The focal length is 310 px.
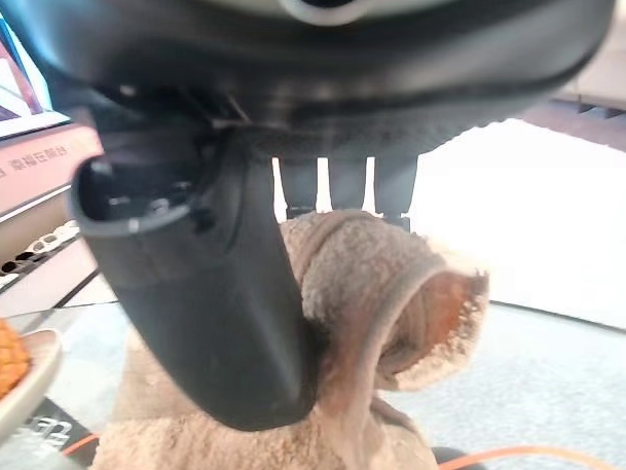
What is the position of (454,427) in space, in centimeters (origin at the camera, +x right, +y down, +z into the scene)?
(8.8, 11.9, 18.9)

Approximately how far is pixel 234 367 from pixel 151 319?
0.021 m

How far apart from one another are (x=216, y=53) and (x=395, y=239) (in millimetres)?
56

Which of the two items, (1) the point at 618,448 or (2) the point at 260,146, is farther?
(1) the point at 618,448

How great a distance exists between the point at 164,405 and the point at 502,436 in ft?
0.623

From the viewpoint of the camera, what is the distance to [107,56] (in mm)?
46

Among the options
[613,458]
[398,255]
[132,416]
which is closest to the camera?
[398,255]

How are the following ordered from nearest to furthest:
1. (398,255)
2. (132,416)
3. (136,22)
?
(136,22) < (398,255) < (132,416)

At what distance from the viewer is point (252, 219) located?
0.061 m

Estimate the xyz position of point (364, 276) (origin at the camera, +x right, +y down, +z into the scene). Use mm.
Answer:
(13, 10, 76)

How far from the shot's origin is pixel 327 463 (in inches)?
3.26

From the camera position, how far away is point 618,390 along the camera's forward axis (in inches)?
8.01

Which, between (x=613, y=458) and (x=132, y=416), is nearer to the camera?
(x=132, y=416)

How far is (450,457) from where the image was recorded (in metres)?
0.173

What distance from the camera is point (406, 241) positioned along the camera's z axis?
80 mm

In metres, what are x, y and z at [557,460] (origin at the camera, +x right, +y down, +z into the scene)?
(0.135, 0.124, 0.165)

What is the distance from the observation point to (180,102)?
5.2 cm

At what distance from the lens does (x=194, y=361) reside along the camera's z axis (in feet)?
0.217

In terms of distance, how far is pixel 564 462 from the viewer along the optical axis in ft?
0.536

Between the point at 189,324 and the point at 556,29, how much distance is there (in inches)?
3.05

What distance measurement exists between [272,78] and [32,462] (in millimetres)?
320

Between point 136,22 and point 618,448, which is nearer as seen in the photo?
point 136,22

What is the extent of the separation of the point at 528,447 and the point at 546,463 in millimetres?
10
